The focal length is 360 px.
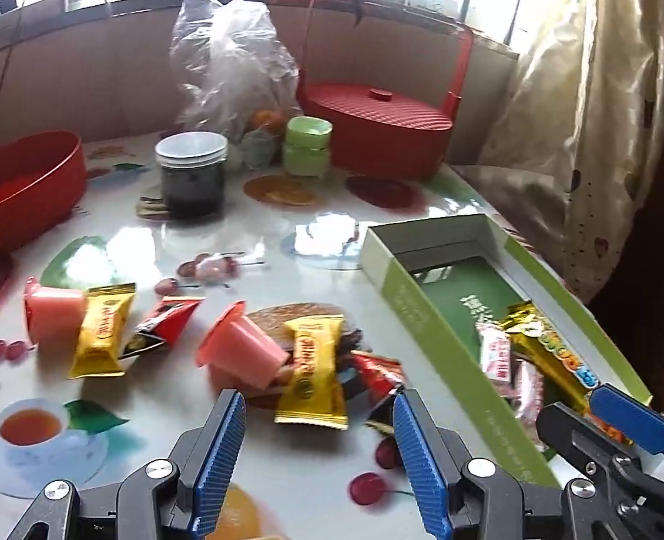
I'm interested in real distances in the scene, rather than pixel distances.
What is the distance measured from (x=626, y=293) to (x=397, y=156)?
2.306 ft

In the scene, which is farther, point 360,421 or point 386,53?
point 386,53

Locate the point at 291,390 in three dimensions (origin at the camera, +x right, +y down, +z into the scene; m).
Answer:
(-0.022, 0.067, 0.191)

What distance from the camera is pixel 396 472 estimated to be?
17.5 centimetres

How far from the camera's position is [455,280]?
12.07 inches

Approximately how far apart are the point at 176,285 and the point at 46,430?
0.471ft

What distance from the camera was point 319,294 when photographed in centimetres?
27.0

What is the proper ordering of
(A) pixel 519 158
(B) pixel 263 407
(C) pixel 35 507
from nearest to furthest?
(C) pixel 35 507 < (B) pixel 263 407 < (A) pixel 519 158

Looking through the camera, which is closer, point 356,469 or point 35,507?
point 35,507

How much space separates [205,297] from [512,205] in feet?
1.924

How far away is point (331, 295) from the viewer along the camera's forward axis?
271 mm

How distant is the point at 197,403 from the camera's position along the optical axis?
18.8 centimetres

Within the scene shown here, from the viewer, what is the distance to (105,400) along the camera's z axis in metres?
0.175

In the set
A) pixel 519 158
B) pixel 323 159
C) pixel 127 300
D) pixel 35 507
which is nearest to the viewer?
pixel 35 507

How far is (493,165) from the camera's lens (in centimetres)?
69.0

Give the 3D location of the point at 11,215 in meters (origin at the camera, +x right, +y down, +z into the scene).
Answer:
(-0.294, -0.061, 0.234)

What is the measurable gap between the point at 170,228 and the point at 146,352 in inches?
5.42

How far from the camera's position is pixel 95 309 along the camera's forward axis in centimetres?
20.2

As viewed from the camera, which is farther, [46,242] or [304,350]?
[46,242]

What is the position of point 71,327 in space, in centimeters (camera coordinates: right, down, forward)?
(-17.3, 3.4, 19.3)

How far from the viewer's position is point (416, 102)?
0.505m

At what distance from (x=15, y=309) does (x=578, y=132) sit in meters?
0.829

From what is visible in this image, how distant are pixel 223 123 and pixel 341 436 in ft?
1.119
